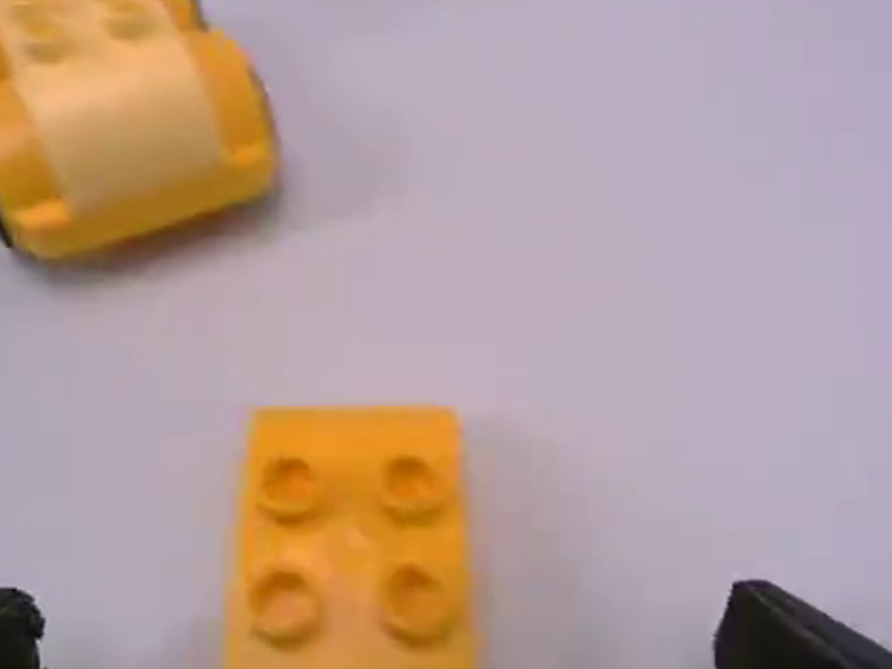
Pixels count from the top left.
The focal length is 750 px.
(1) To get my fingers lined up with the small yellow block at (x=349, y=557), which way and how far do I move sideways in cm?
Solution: left: 0.4
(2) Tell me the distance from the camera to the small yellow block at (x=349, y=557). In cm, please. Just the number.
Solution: 9.6
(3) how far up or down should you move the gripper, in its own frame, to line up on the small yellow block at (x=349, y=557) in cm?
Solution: up: 0.8
